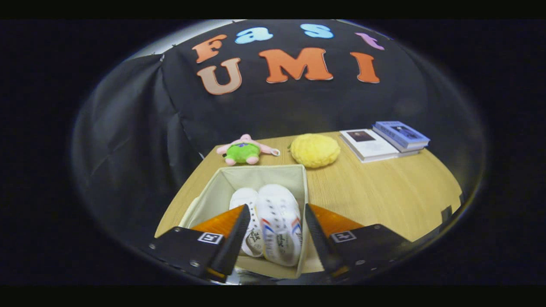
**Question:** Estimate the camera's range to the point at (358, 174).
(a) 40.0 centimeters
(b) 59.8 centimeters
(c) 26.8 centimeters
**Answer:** a

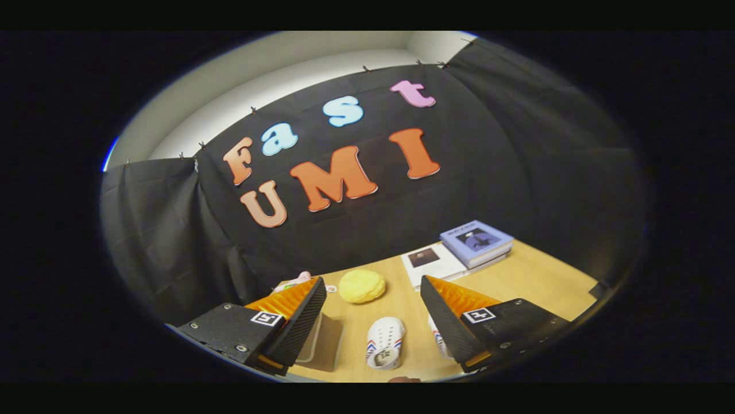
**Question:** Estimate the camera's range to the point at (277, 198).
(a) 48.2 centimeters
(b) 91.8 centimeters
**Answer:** b

